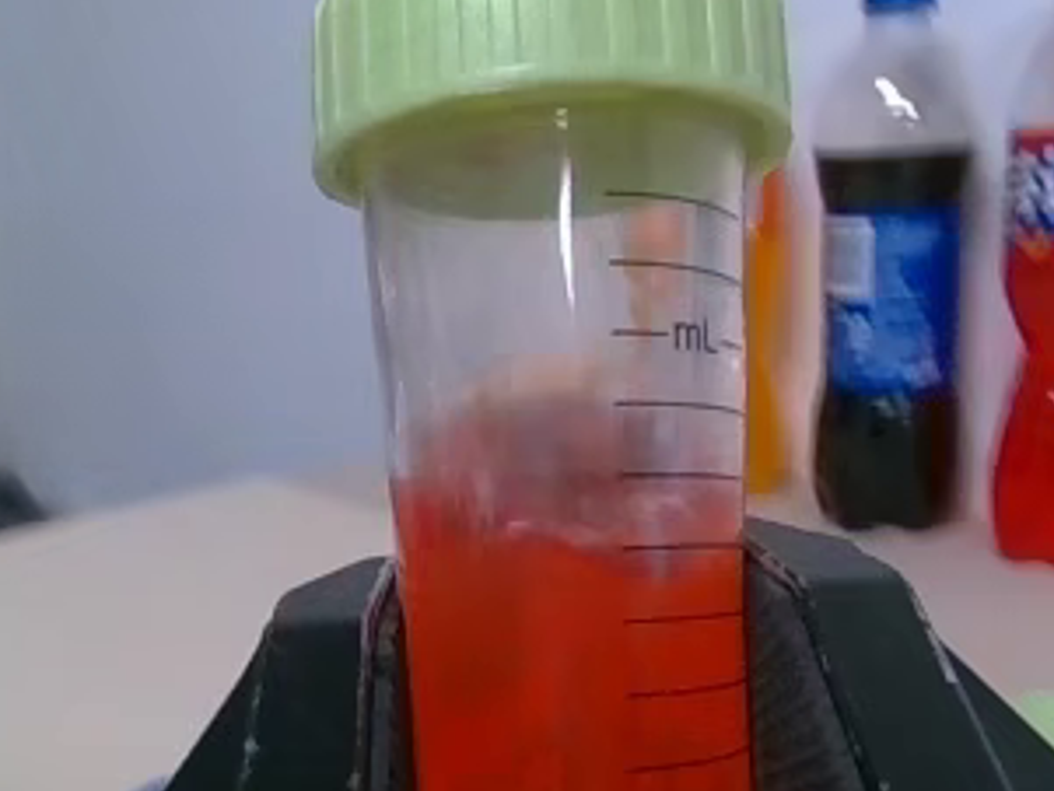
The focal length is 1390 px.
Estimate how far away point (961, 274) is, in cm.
60.4
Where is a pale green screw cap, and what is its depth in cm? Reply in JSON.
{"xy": [562, 1], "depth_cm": 7.8}
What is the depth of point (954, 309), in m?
0.61
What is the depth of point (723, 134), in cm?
8.7
